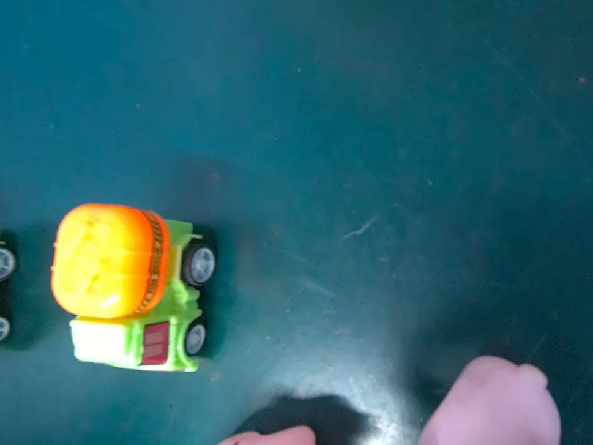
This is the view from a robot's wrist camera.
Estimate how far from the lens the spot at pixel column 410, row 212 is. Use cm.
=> 12
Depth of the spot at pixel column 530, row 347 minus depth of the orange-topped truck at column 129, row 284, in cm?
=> -3
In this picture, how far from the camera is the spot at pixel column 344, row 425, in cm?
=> 13
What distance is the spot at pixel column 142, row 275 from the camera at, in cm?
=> 13
